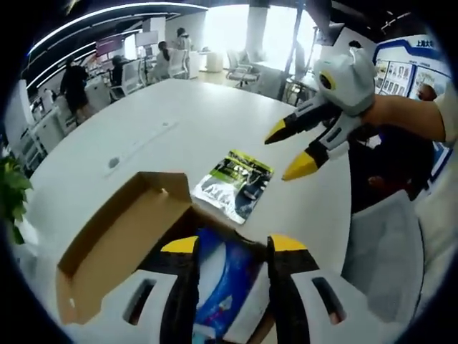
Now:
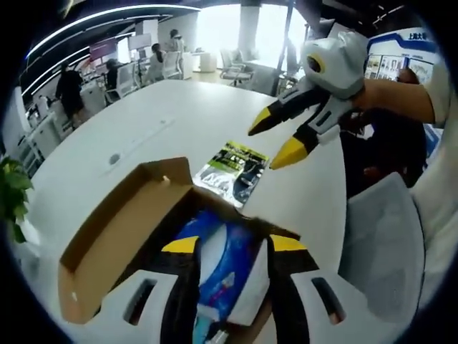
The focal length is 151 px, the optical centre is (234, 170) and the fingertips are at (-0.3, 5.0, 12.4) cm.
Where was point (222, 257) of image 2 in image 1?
[220, 280]
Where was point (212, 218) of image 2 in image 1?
[212, 236]
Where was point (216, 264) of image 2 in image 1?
[214, 287]
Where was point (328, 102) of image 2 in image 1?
[339, 119]
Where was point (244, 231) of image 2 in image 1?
[244, 251]
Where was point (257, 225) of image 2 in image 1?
[257, 248]
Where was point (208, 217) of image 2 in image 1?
[207, 235]
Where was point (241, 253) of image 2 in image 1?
[240, 274]
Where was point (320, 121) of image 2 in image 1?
[331, 137]
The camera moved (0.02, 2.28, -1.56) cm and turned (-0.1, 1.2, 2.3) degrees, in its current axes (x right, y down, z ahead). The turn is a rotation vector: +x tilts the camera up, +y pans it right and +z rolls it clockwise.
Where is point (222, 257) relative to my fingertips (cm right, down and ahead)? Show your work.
Match in image 1: (220, 280)
Lens distortion: too large to triangulate
Depth by eye ≈ 14.9 cm
Right of the camera ≈ -1.3 cm
Down from the camera ≈ 9.6 cm
Offset = (right, down, depth) - fingertips = (-1.3, 9.6, 14.9) - (-0.3, 5.0, 12.4) = (-1.0, 4.6, 2.5) cm
Would the fingertips close on that exact spot? no
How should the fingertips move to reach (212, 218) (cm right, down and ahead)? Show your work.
Match in image 1: (212, 236)
Lens distortion: too large to triangulate
Depth by eye ≈ 19.8 cm
Right of the camera ≈ -3.0 cm
Down from the camera ≈ 6.5 cm
Offset = (right, down, depth) - fingertips = (-3.0, 6.5, 19.8) - (-0.3, 5.0, 12.4) = (-2.7, 1.5, 7.4) cm
Would the fingertips close on that exact spot? no
